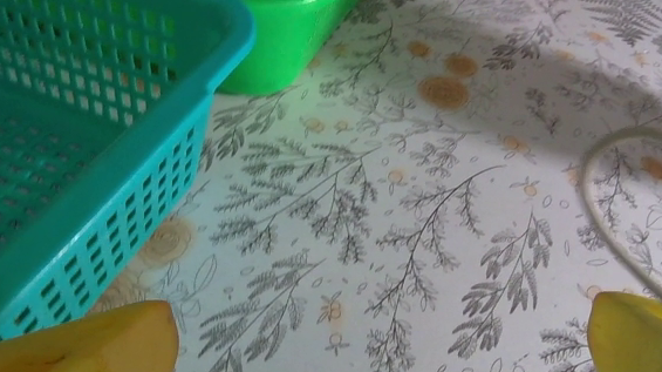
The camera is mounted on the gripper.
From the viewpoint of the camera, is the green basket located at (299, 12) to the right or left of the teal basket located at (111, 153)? right
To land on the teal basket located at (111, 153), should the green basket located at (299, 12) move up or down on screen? down
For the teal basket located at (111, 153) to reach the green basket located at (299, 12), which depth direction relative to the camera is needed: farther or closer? farther
